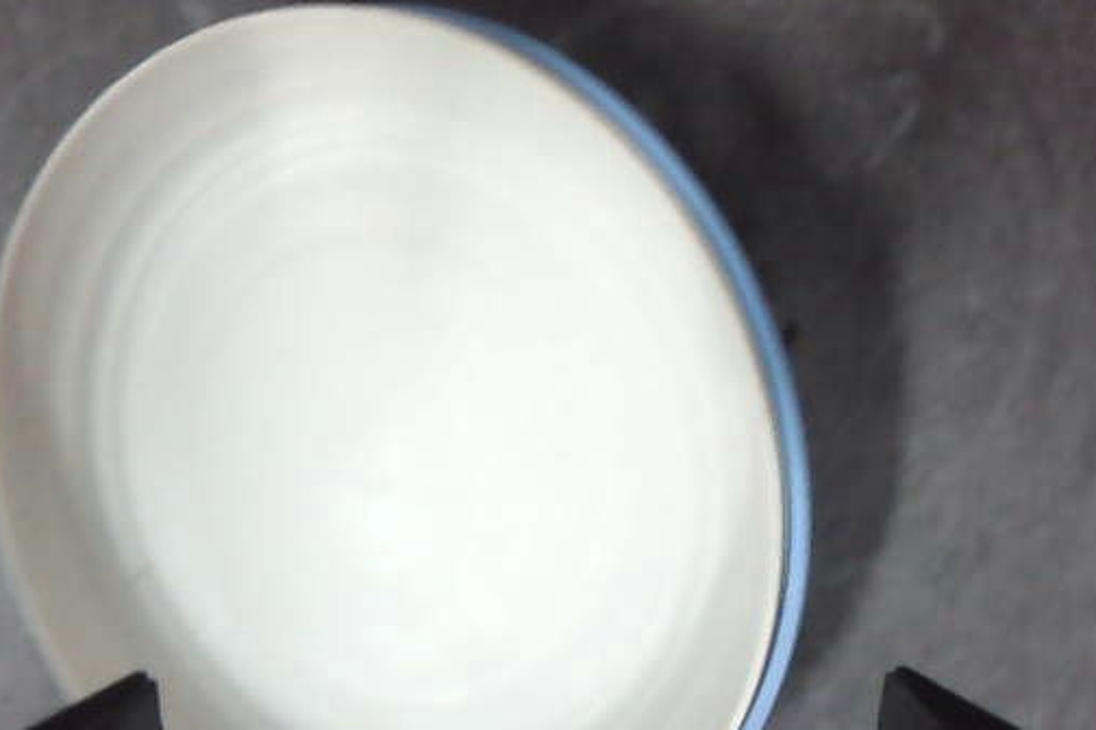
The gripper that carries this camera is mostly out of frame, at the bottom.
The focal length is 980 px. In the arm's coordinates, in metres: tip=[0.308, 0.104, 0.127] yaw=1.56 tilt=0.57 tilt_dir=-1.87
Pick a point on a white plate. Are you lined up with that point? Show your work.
White plate: at (383, 448)
Where the gripper would land: (745, 541)
Error right in the picture ≈ -0.099 m
Error up in the picture ≈ 0.006 m
Picture right, in the arm's axes = (cos(yaw), sin(yaw)) = (cos(1.56), sin(1.56)) = (0.011, 1.000)
Picture up, in the arm's axes = (-sin(yaw), cos(yaw)) = (-1.000, 0.011)
Move = error right × picture right + error up × picture up = -0.099 × (0.011, 1.000) + 0.006 × (-1.000, 0.011) = (-0.007, -0.099) m
New position = tip + move = (0.308, 0.104) + (-0.007, -0.099) = (0.301, 0.005) m
Distance to move = √((-0.007)² + (-0.099)²) = 0.099 m
Lined up (within 0.02 m)? 0.099 ≥ 0.02, so no
